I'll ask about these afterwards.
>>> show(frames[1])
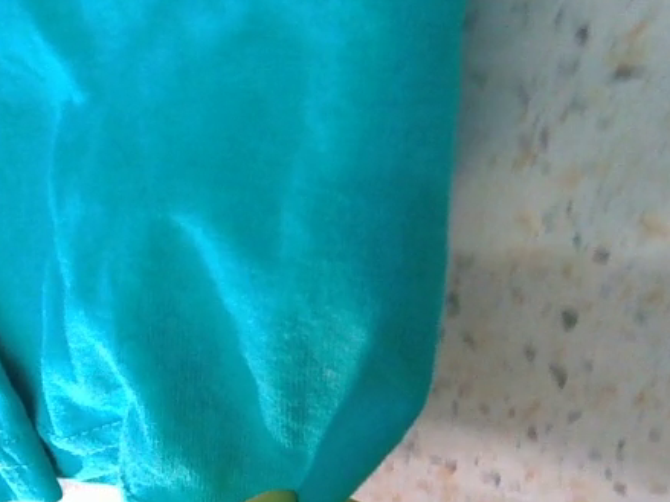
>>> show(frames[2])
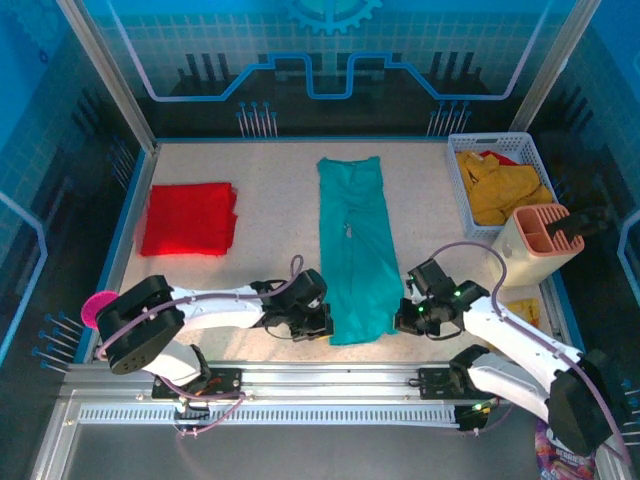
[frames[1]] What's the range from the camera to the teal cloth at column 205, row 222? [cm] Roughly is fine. 10cm
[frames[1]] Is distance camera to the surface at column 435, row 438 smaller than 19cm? yes
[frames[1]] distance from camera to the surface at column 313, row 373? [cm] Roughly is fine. 10cm
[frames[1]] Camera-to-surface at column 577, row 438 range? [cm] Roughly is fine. 10cm
